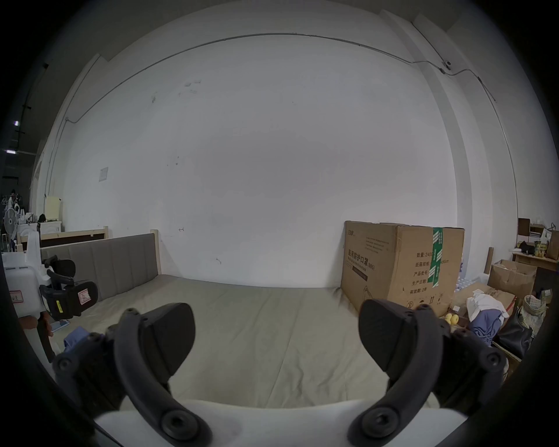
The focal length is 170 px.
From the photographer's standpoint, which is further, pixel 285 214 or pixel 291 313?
pixel 285 214

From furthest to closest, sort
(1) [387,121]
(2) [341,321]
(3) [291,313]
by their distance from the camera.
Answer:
1. (1) [387,121]
2. (3) [291,313]
3. (2) [341,321]

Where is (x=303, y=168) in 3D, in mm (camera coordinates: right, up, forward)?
(170, 401, 1141)

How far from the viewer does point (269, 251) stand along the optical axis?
1168mm

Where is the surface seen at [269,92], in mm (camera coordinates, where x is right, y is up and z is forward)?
(-87, 1120, 1122)

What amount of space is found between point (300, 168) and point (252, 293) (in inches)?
36.65

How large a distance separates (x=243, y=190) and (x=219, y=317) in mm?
835

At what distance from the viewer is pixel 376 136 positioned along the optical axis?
111.0 cm

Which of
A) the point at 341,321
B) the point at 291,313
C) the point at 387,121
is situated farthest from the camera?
the point at 387,121

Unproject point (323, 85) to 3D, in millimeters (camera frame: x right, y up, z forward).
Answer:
(394, 1243, 1105)

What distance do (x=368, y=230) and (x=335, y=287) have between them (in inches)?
22.61

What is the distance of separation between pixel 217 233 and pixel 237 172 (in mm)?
475

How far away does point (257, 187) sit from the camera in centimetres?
115.4

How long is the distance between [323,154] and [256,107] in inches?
26.45

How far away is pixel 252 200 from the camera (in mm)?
1158

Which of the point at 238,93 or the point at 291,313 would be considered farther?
the point at 238,93

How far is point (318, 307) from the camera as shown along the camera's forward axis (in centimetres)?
85.5

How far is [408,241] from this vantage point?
528 mm

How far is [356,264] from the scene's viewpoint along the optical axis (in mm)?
900

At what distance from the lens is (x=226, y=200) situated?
3.813 feet

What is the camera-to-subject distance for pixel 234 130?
3.743ft

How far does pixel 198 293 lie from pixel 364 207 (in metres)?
1.320
